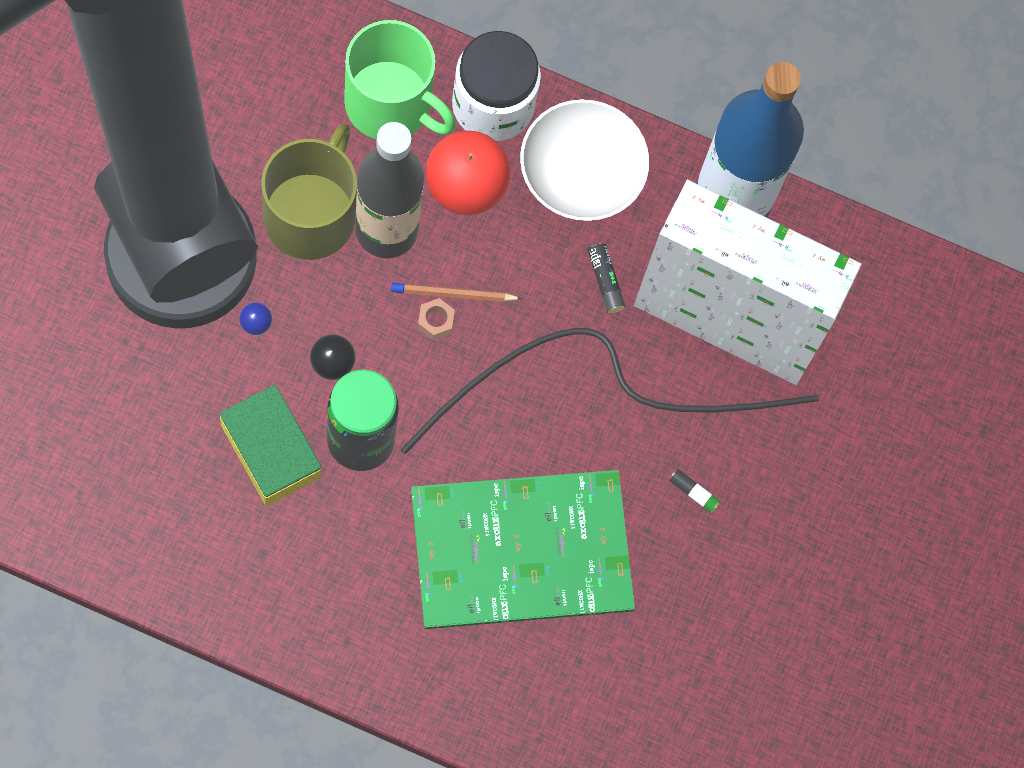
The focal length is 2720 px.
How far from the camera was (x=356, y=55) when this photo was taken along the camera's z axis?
8.477 ft

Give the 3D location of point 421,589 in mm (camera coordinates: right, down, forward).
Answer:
(-83, 188, 2484)

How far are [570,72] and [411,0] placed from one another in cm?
23.1

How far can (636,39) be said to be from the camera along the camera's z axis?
3597mm

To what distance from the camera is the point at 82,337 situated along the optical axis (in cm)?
254.1

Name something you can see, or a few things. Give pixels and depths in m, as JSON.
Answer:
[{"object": "mug", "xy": [310, 196], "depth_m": 2.593}, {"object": "ball", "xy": [255, 318], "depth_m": 2.526}]

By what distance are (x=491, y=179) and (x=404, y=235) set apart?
97 mm

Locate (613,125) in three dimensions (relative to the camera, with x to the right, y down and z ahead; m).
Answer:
(0.098, -0.249, 2.620)

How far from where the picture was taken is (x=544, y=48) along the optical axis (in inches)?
141.11

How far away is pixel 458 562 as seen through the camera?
249.4 cm

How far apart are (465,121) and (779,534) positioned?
49.4 centimetres

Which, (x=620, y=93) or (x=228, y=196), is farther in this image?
(x=620, y=93)

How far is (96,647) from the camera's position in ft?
10.870

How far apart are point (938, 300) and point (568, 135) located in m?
0.389

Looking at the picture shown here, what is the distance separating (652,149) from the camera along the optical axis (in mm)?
2636

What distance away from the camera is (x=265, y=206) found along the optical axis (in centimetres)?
251.4

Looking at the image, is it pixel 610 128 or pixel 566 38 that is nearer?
pixel 610 128

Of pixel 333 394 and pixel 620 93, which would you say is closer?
pixel 333 394
